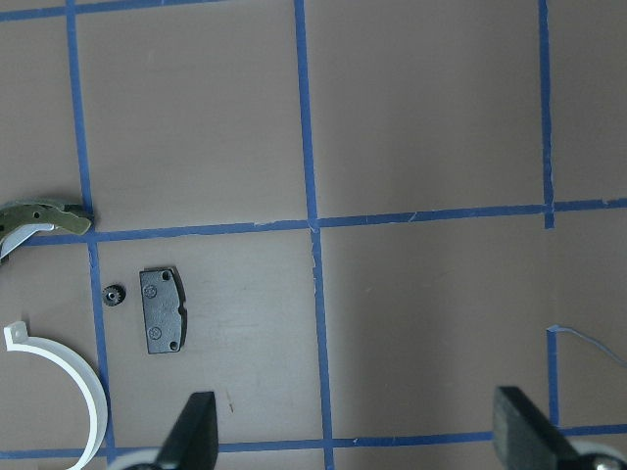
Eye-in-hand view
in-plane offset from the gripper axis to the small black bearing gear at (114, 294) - 22.8 cm left / 4.0 cm down
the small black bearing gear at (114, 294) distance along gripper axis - 31.6 cm
